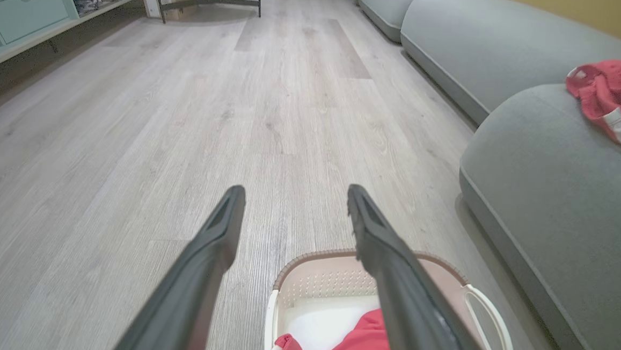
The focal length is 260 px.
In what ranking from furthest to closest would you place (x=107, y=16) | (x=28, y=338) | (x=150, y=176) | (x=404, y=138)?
1. (x=107, y=16)
2. (x=404, y=138)
3. (x=150, y=176)
4. (x=28, y=338)

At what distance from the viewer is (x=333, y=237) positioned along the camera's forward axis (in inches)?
24.75

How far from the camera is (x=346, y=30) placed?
194.1 cm

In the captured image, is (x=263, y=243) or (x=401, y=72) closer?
(x=263, y=243)

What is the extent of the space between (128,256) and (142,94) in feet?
2.514

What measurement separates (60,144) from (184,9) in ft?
5.388

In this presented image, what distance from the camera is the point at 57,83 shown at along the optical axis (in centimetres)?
105.9

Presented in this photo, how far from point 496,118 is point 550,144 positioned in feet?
0.465

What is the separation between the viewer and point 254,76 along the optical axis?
1226 millimetres

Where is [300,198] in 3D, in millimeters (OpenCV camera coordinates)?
(-27, 61, 708)

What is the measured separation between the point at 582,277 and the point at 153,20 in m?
2.474

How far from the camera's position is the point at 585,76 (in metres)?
0.450

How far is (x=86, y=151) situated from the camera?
766 mm

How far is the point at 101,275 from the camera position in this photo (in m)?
0.517

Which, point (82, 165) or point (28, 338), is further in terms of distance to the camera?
point (82, 165)

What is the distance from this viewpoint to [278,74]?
126.7cm

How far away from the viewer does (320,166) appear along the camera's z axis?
80.1 centimetres

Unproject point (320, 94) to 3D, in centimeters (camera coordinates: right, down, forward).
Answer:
(4.3, -35.9, 114.8)

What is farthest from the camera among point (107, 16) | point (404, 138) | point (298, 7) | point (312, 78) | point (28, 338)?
point (298, 7)

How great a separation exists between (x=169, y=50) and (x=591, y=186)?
174.1 centimetres

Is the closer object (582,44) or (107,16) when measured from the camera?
(582,44)

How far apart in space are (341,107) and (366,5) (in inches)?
65.48

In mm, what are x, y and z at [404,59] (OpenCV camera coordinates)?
(568, -699, 1562)
